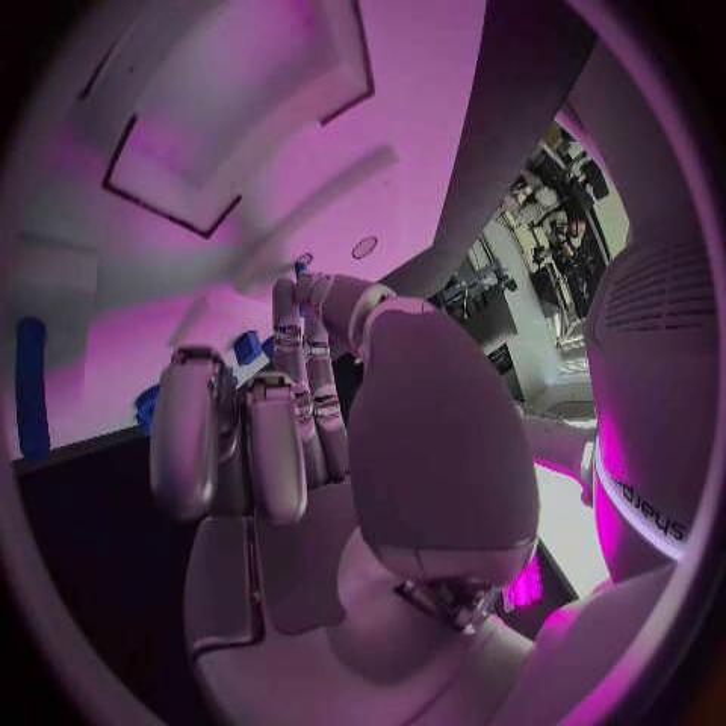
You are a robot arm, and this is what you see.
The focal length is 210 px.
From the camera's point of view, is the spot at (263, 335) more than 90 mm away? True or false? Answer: true
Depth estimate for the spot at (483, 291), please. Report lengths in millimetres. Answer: 1318
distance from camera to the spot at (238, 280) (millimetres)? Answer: 105
